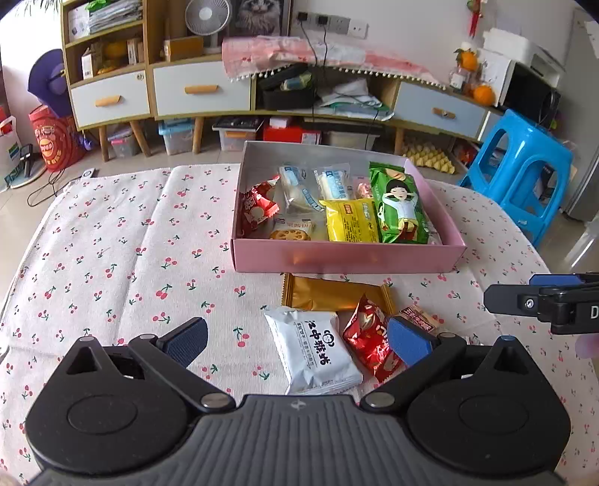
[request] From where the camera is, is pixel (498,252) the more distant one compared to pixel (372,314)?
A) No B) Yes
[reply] B
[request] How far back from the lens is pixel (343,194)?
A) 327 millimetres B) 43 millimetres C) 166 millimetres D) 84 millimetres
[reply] A
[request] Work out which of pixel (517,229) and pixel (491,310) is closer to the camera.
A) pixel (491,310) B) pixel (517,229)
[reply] A
